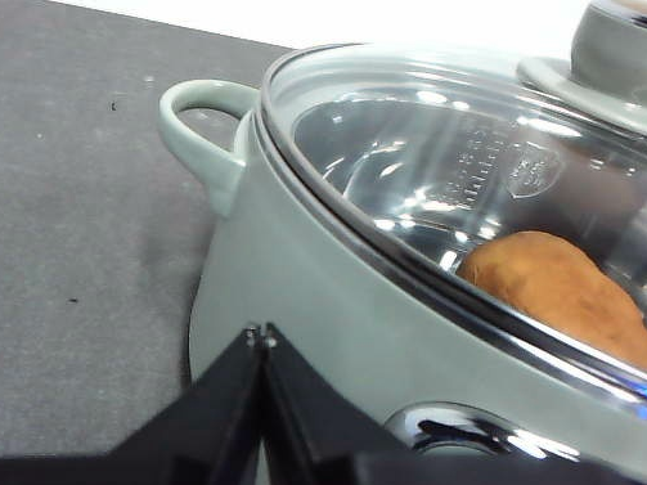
- Am I, at my fingertips, closer than 21 centimeters to the potato seen at (567, 295)? Return a boolean.
- true
